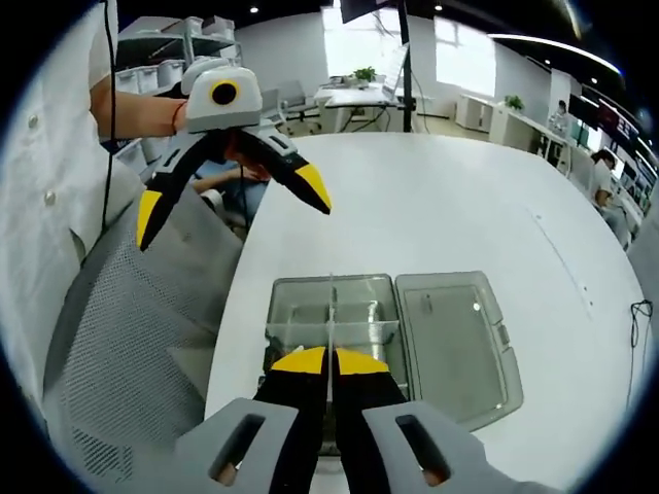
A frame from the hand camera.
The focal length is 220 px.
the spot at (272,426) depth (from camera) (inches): 1.8
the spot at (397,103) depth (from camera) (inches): 24.8
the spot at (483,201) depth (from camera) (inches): 14.0
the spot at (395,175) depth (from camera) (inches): 17.1
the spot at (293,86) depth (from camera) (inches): 113.4
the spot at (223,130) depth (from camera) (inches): 7.1
